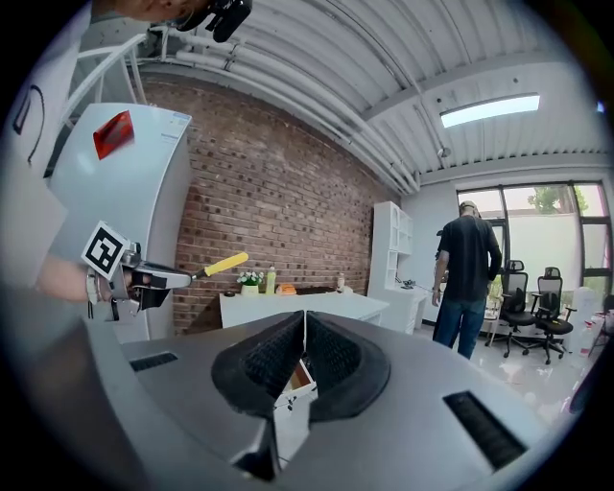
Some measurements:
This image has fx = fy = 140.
Q: Which one is closer up, pixel <398, 297> or pixel <401, 162>?
A: Pixel <398, 297>.
Q: Now find how far pixel <228, 161> is from pixel <380, 127>.
A: About 198cm.
Q: At what distance from the camera does pixel <228, 161> appear?
A: About 95cm.
Q: Can you estimate how far pixel <401, 162> is from pixel <209, 213>?
A: About 246cm.
Q: Need depth of pixel <360, 114> from the camera.
A: About 143cm.
Q: Could you check which is nearer to the camera, pixel <209, 287> or pixel <380, 127>?
A: Pixel <209, 287>.
